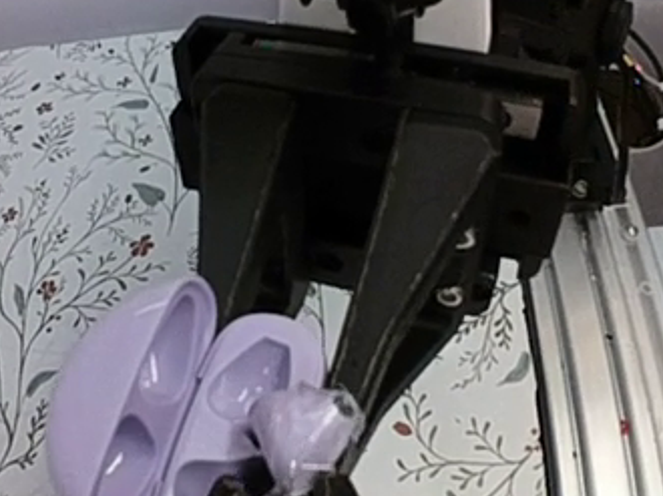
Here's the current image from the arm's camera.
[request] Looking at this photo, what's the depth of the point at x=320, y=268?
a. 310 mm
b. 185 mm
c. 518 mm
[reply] b.
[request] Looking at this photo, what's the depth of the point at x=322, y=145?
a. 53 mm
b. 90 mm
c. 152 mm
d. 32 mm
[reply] c.
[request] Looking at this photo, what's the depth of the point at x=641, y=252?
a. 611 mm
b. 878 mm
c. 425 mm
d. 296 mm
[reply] c.
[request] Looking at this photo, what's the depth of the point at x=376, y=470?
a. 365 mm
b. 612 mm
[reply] a.
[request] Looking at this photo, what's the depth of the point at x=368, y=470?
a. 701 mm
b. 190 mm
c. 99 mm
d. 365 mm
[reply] d.
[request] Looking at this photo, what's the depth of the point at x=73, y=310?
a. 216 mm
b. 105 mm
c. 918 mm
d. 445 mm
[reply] d.
